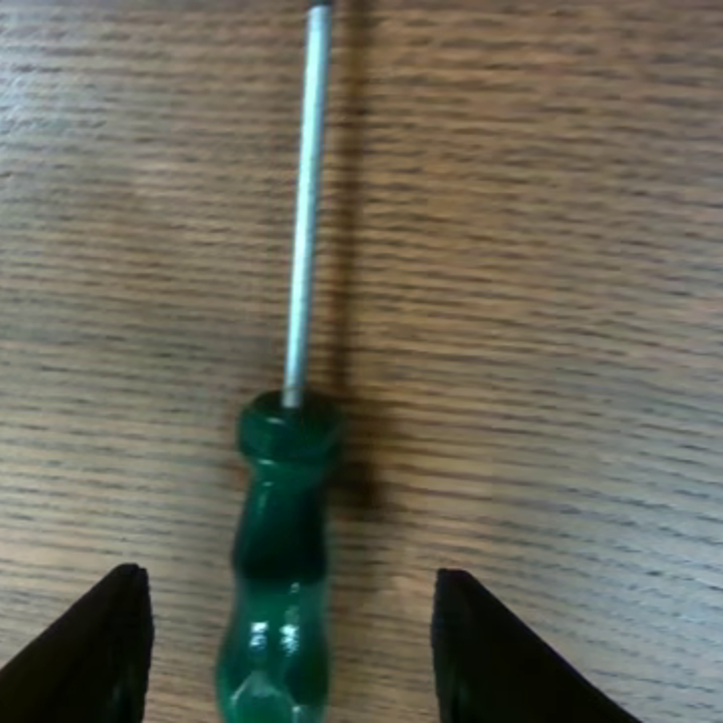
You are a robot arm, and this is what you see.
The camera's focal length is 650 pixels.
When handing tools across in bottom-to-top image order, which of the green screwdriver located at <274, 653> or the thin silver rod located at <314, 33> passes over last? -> the thin silver rod
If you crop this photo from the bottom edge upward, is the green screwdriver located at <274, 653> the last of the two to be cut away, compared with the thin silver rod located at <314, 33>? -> no
